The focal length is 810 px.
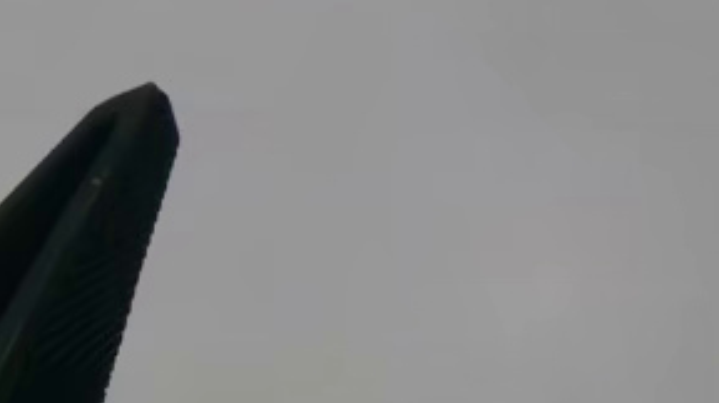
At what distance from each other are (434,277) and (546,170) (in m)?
0.070

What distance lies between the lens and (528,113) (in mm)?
337

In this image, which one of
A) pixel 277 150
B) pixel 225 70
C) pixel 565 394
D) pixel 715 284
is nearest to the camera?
pixel 565 394

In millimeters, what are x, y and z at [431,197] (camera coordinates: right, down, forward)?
(28, -2, 306)

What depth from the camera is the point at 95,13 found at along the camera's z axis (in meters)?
0.387

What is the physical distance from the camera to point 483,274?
28.2 cm

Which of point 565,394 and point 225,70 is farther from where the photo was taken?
point 225,70

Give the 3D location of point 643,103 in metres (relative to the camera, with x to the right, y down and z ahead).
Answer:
(0.124, -0.043, 0.341)

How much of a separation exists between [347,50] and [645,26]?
0.481ft

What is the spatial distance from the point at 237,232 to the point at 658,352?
0.150 meters

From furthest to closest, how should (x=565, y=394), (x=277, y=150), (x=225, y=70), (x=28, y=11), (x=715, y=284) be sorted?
1. (x=28, y=11)
2. (x=225, y=70)
3. (x=277, y=150)
4. (x=715, y=284)
5. (x=565, y=394)

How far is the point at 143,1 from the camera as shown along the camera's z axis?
393 millimetres

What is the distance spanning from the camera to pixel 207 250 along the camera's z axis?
290mm

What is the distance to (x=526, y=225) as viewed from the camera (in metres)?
0.296

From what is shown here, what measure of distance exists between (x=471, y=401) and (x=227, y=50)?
198mm

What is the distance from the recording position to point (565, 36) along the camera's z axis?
374 millimetres

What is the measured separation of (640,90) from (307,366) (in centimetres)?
19.4

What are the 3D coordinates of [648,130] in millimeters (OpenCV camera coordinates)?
(121, -30, 329)

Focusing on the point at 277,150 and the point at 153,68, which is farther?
the point at 153,68

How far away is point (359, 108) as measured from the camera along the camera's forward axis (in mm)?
340

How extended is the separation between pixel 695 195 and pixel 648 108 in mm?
51

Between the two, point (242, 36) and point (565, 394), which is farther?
point (242, 36)

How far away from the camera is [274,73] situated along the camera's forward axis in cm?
35.6
